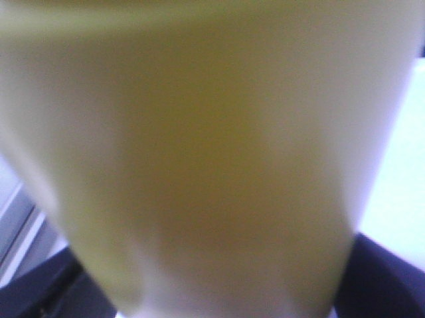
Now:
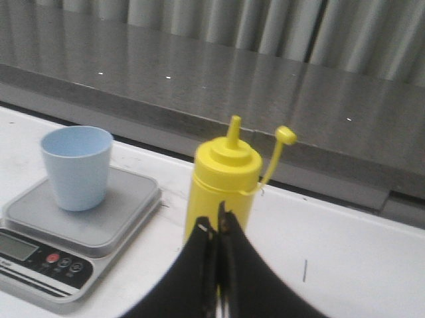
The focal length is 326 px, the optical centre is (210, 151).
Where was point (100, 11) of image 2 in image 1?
out of view
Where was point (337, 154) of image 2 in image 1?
out of view
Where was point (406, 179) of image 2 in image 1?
out of view
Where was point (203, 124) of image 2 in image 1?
out of view
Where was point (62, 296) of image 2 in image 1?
out of view
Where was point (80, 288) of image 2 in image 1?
out of view
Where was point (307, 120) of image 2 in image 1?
out of view
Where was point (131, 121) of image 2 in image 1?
out of view
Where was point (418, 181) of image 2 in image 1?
out of view
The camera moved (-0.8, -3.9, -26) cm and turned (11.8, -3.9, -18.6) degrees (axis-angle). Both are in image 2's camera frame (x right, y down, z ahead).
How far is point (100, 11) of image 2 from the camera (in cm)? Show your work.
In image 1: out of view, so can't triangulate
Depth ≈ 125.4 cm
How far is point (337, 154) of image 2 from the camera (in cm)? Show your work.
In image 1: out of view, so can't triangulate
Depth ≈ 49.8 cm
